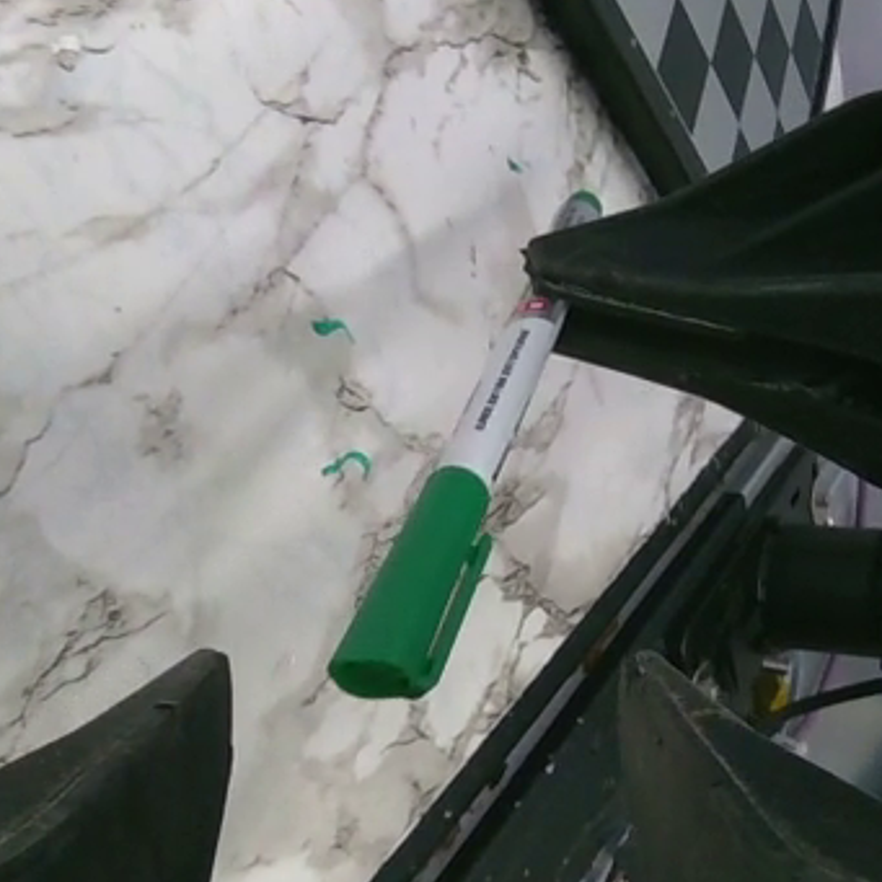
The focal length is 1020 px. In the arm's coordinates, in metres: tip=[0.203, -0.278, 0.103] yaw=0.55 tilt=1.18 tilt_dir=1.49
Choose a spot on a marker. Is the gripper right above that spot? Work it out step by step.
Marker: at (399, 637)
Going straight down, the gripper lands at: (66, 634)
Offset right in the picture: about -0.010 m, after correcting for the viewing angle (in raw pixels, the point is right of the landing spot)
Offset up in the picture: about 0.007 m
Picture right, in the arm's axes = (cos(yaw), sin(yaw)) = (cos(0.55), sin(0.55)) = (0.853, 0.523)
Picture up, in the arm's axes = (-sin(yaw), cos(yaw)) = (-0.523, 0.853)
Move = offset right * picture right + offset up * picture up = -0.010 * (0.853, 0.523) + 0.007 * (-0.523, 0.853) = (-0.012, 0.001) m
New position = tip + move = (0.203, -0.278) + (-0.012, 0.001) = (0.191, -0.277) m
Length of the move = sqrt((-0.012)^2 + 0.001^2) = 0.012 m
Lined up (within 0.02 m)? 0.012 < 0.02, so yes
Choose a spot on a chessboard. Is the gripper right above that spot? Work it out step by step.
Chessboard: at (699, 19)
Going straight down, the gripper lands at: (66, 634)
Offset right in the picture: about 0.247 m
Offset up in the picture: about 0.209 m
Picture right, in the arm's axes = (cos(yaw), sin(yaw)) = (cos(0.55), sin(0.55)) = (0.853, 0.523)
Picture up, in the arm's axes = (-sin(yaw), cos(yaw)) = (-0.523, 0.853)
Move = offset right * picture right + offset up * picture up = 0.247 * (0.853, 0.523) + 0.209 * (-0.523, 0.853) = (0.101, 0.307) m
New position = tip + move = (0.203, -0.278) + (0.101, 0.307) = (0.304, 0.029) m
Length of the move = sqrt(0.101^2 + 0.307^2) = 0.323 m
Lined up (within 0.02 m)? 0.323 >= 0.02, so no
